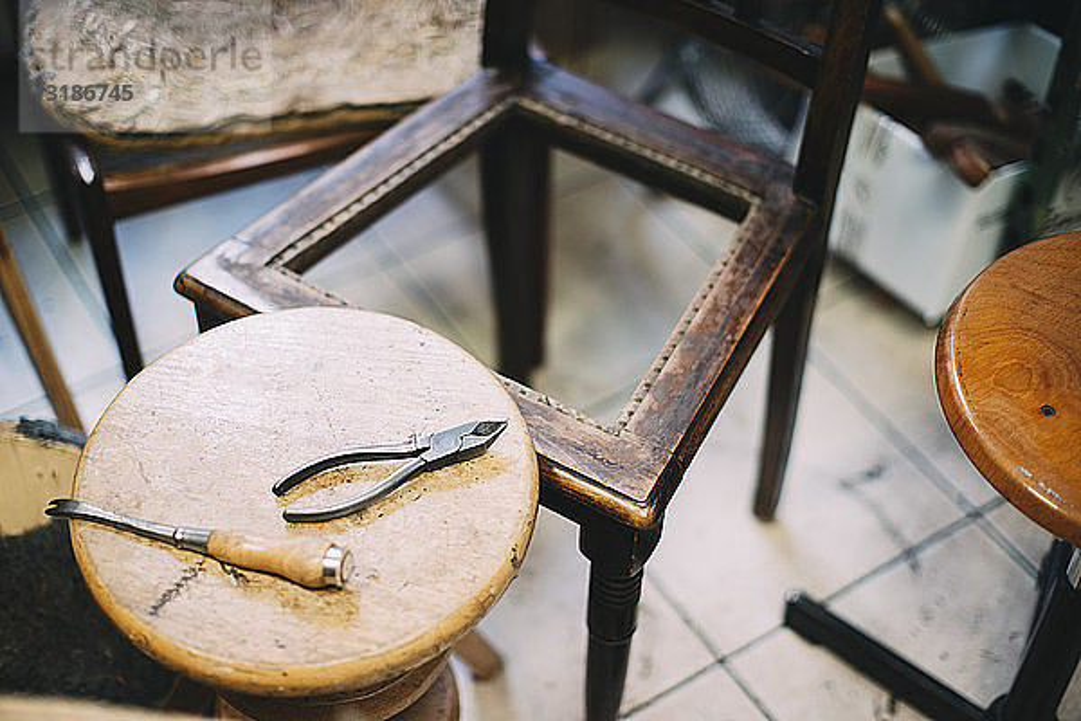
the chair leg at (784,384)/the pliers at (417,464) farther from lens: the chair leg
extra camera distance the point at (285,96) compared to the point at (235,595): 0.51m
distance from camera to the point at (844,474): 1.80m
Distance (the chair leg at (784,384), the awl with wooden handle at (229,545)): 0.65m
